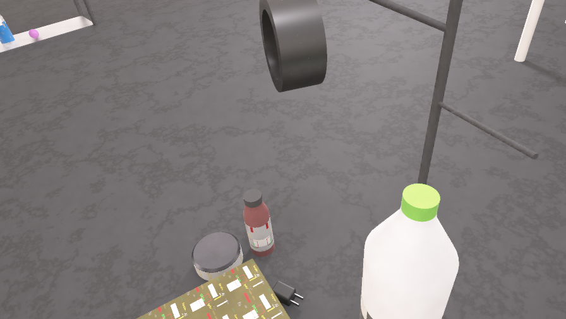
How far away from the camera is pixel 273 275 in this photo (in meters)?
0.630

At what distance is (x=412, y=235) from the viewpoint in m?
0.323

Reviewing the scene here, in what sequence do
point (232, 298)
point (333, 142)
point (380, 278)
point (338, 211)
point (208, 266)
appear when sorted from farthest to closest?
point (333, 142), point (338, 211), point (208, 266), point (232, 298), point (380, 278)

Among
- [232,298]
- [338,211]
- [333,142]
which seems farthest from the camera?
[333,142]

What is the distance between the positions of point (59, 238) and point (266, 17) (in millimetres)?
621

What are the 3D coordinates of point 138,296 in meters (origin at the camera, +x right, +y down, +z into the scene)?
(-0.241, 0.229, 0.622)

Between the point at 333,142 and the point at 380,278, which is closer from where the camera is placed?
the point at 380,278

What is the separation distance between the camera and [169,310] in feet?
1.767

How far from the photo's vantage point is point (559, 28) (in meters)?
1.279

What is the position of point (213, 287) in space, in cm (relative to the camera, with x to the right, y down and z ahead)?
(-10.5, 19.2, 56.2)

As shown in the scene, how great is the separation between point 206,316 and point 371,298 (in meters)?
0.260

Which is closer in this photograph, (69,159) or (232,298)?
(232,298)

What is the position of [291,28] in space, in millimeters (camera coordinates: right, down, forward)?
(8, -128, 364)

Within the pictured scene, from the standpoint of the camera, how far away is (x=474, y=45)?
123.9cm

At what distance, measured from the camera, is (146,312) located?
23.56 inches

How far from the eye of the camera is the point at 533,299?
55.4 centimetres

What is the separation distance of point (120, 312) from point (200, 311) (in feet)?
0.534

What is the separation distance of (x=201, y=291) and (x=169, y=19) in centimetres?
154.3

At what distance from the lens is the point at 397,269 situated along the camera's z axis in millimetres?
334

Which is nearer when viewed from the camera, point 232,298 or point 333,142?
point 232,298

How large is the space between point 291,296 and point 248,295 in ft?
0.237

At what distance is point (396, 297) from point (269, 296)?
0.796 ft

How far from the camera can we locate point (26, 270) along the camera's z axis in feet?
2.255
